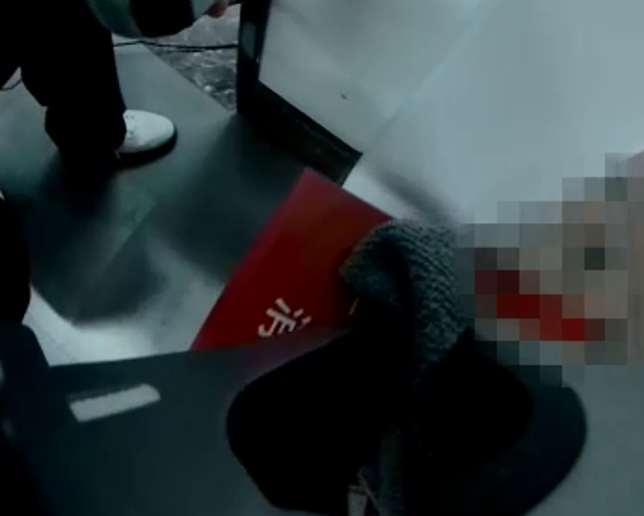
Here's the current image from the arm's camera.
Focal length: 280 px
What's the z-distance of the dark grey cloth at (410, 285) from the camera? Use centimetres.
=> 9.9
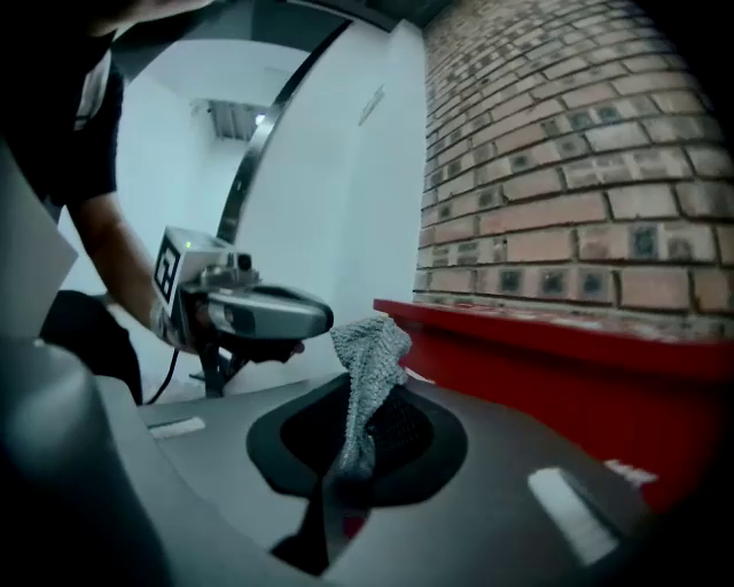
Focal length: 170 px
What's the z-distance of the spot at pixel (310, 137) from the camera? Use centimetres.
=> 46.7
